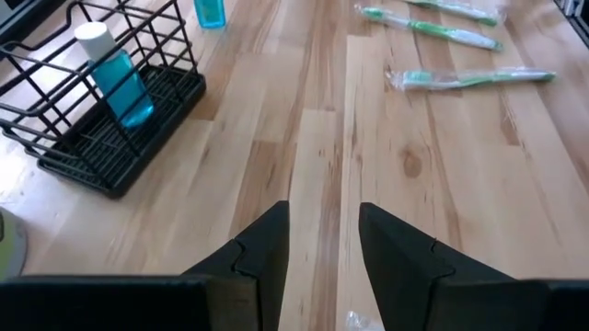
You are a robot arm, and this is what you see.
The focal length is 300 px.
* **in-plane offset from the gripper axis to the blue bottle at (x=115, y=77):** 6.1 inches to the left and 1.7 inches up.
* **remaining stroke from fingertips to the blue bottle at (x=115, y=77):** 5.8 inches.
